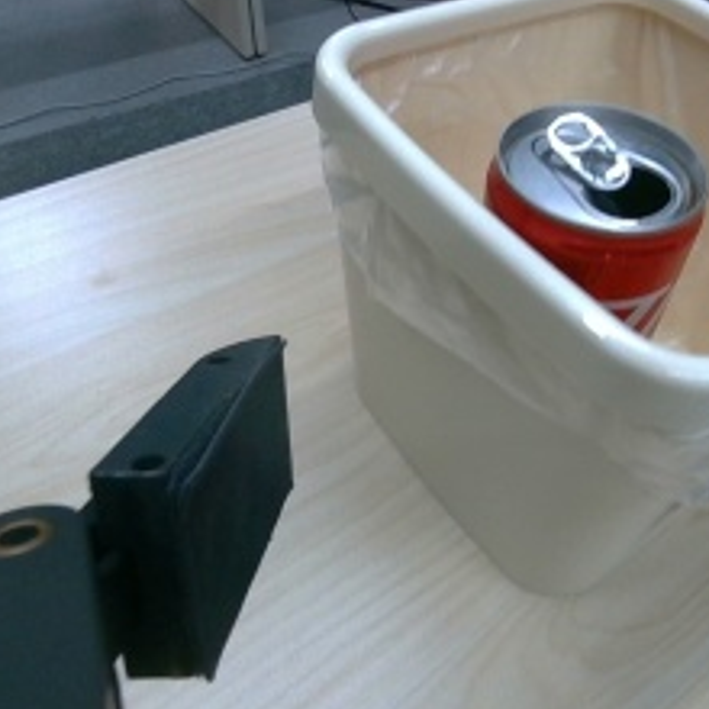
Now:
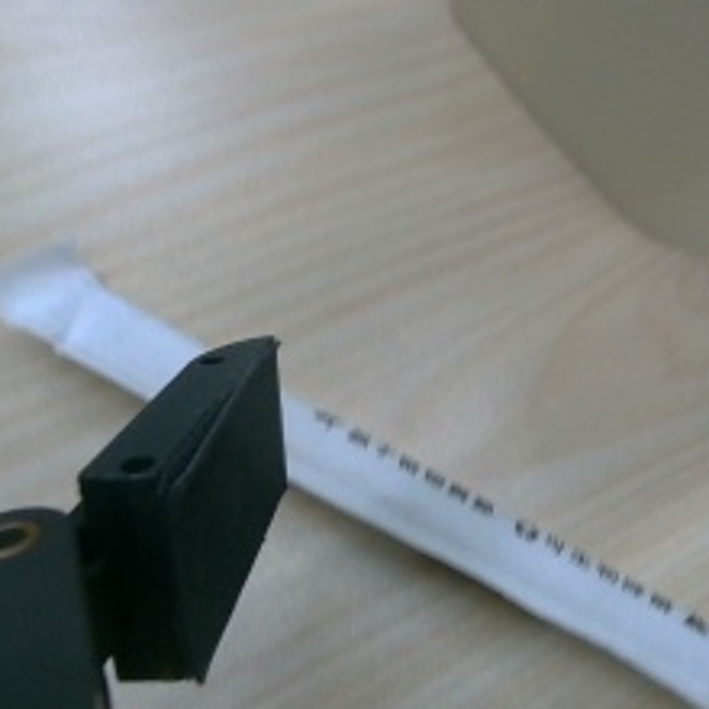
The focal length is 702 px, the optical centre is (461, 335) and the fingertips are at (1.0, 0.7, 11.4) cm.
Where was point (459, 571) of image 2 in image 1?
out of view
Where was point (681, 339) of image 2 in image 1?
[555, 684]
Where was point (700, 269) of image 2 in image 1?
[563, 613]
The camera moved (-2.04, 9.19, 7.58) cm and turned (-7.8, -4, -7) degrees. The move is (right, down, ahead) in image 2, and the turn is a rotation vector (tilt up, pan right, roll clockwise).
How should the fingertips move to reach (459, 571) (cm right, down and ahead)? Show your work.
Match in image 1: out of view, so can't triangulate
Estimated depth ≈ 14.5 cm
Right of the camera = (x - centre x) * depth / focal length = (459 - 461) * 14.5 / 702 = 0.0 cm
Down from the camera = (y - centre y) * depth / focal length = (571 - 335) * 14.5 / 702 = 4.9 cm
From the fingertips = (right, down, depth) - fingertips = (0.0, 4.9, 14.5) - (1.0, 0.7, 11.4) = (-1.0, 4.2, 3.1) cm
Would closing now pinch that exact spot? no
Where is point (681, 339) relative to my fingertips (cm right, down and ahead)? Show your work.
Match in image 1: (555, 684)
Lens distortion: small
Without the rotation = (555, 684) rotated by (7.8, 4, 7) degrees = (563, 586)
Disparity in y = 586 - 339 = 247 px
Pixels from centre = 586 - 335 = 251 px
Depth = (focal length * move down - pixels from centre * move ahead) / disparity = (702 * 9.19 - 251 * 7.58) / 247 = (6451.38 - 1902.58) / 247 = 4548.8 / 247 = 18.4 cm
Right of the camera = (x - centre x) * depth / focal length = (681 - 461) * 18.4 / 702 = 5.8 cm
Down from the camera = (y - centre y) * depth / focal length = (339 - 335) * 18.4 / 702 = 0.1 cm
From the fingertips = (right, down, depth) - fingertips = (5.8, 0.1, 18.4) - (1.0, 0.7, 11.4) = (4.8, -0.6, 7.0) cm
Would closing now pinch that exact spot? no
